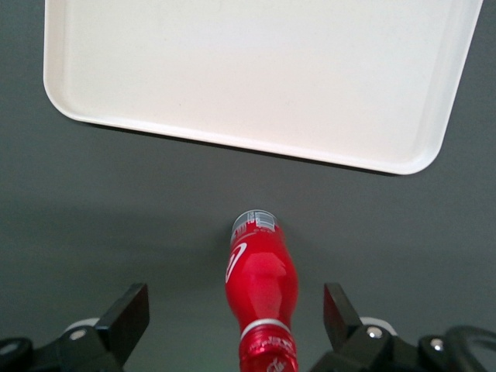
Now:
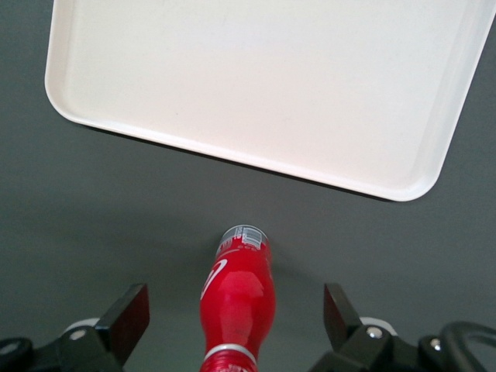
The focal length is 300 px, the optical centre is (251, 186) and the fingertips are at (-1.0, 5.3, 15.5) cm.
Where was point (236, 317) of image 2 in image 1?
[264, 295]
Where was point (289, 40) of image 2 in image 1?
[286, 23]
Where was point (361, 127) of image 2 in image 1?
[363, 104]
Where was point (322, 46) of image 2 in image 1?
[319, 26]
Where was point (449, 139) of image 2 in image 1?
[449, 110]
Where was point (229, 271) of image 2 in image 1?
[250, 253]
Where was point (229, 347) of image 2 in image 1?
[264, 322]
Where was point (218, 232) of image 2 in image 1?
[229, 220]
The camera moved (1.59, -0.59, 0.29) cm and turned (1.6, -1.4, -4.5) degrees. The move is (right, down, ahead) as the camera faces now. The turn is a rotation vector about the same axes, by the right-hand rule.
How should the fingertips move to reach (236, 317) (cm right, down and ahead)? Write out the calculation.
Same point in image 1: (264, 295)
Lens distortion: small
With the camera's turn undone = (264, 295) rotated by (-1.6, 1.4, 4.5) degrees = (262, 306)
Parallax in x = 262 - 236 = 26 px
Pixels from centre = 262 - 251 = 11 px
Depth = (focal length * move right - pixels from centre * move ahead) / parallax = (300 * 1.59 - 11 * 0.29) / 26 = (477 - 3.19) / 26 = 473.81 / 26 = 18.2 cm
Right of the camera = (x - centre x) * depth / focal length = (236 - 251) * 18.2 / 300 = -0.9 cm
Down from the camera = (y - centre y) * depth / focal length = (317 - 186) * 18.2 / 300 = 7.9 cm
From the fingertips = (right, down, depth) - fingertips = (-0.9, 7.9, 18.2) - (-1.0, 5.3, 15.5) = (0.1, 2.6, 2.7) cm
Between the fingers? no
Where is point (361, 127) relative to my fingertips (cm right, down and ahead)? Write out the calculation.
Same point in image 1: (363, 104)
Lens distortion: small
With the camera's turn undone = (363, 104) rotated by (-1.6, 1.4, 4.5) degrees = (376, 122)
Parallax in x = 376 - 361 = 15 px
Pixels from centre = 376 - 251 = 125 px
Depth = (focal length * move right - pixels from centre * move ahead) / parallax = (300 * 1.59 - 125 * 0.29) / 15 = (477 - 36.25) / 15 = 440.75 / 15 = 29.4 cm
Right of the camera = (x - centre x) * depth / focal length = (361 - 251) * 29.4 / 300 = 10.8 cm
Down from the camera = (y - centre y) * depth / focal length = (127 - 186) * 29.4 / 300 = -5.8 cm
From the fingertips = (right, down, depth) - fingertips = (10.8, -5.8, 29.4) - (-1.0, 5.3, 15.5) = (11.8, -11.1, 13.9) cm
Between the fingers? no
